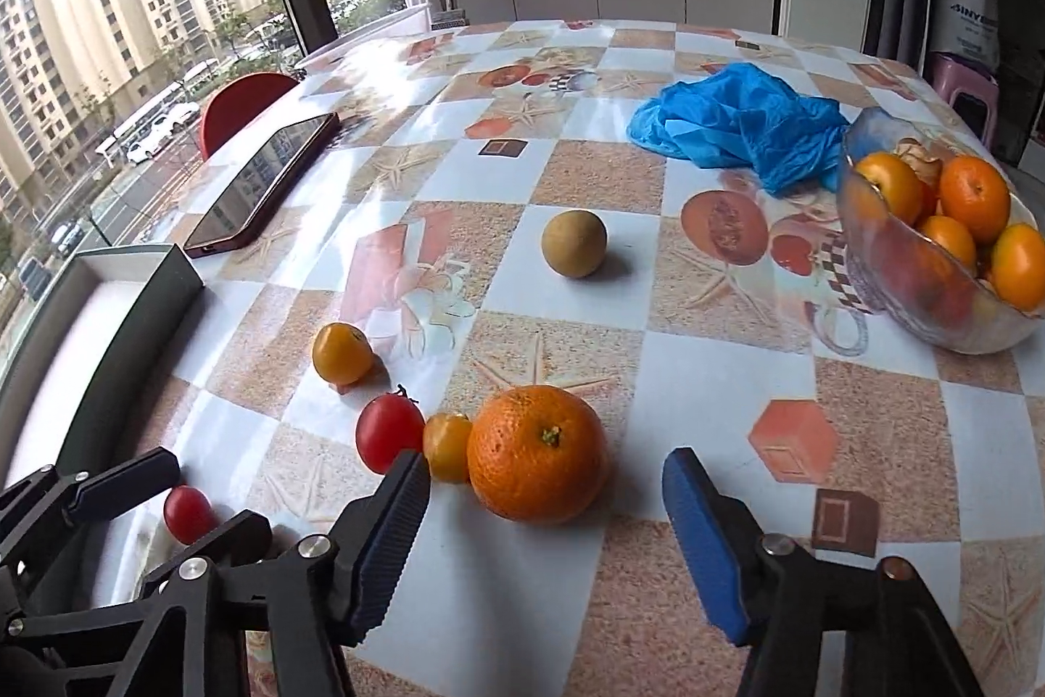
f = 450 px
1. Which half, top or bottom, does the phone at pixel <235, 220> occupy after the frame is given a three-quarter turn clockwise?
bottom
2. If this photo were printed across a two-page spread, which page would the phone at pixel <235, 220> be on, right or left?
left
3. If the only one of the phone at pixel <235, 220> and the yellow tomato at pixel <444, 436> left unmoved is the one nearest the lens, is the yellow tomato at pixel <444, 436> left unmoved?
yes
4. With scissors working down from the picture's top, which of the phone at pixel <235, 220> or the orange at pixel <537, 450> do they reach first?
the phone
